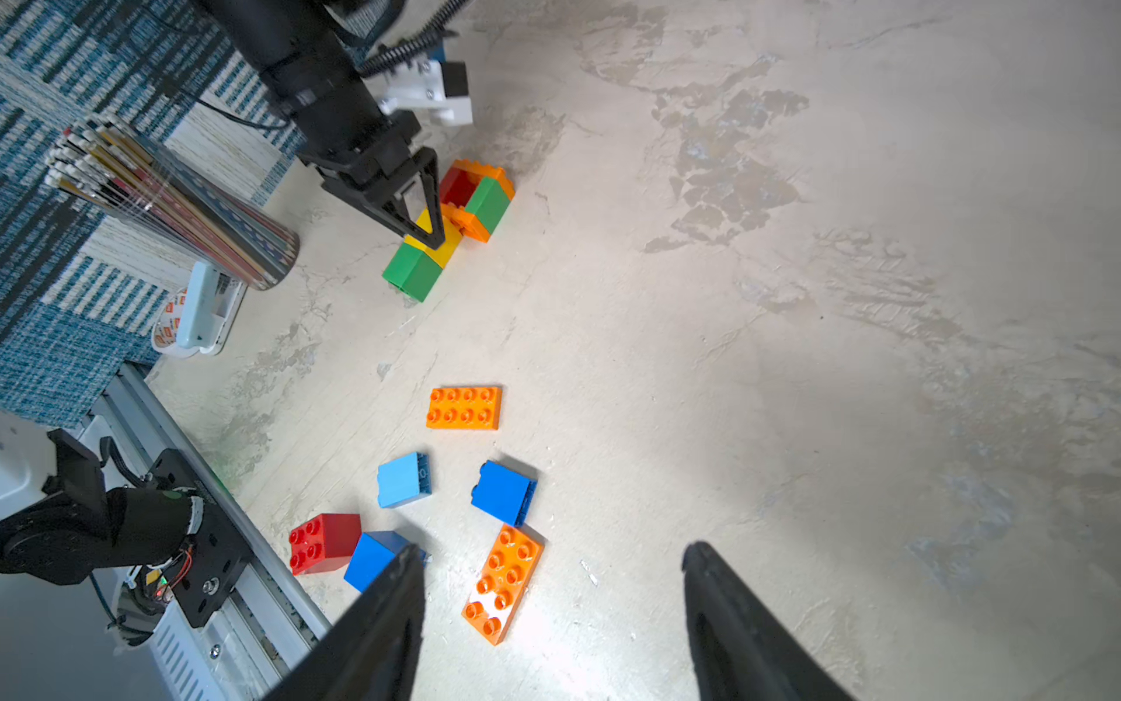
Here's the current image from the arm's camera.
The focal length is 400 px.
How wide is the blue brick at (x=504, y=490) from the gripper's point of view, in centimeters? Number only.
4.2

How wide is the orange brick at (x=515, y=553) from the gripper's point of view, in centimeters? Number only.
3.2

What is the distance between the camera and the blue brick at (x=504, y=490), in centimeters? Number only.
28.7

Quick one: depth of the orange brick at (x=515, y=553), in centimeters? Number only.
27.2

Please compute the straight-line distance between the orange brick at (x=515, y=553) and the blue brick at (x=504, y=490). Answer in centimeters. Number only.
4.0

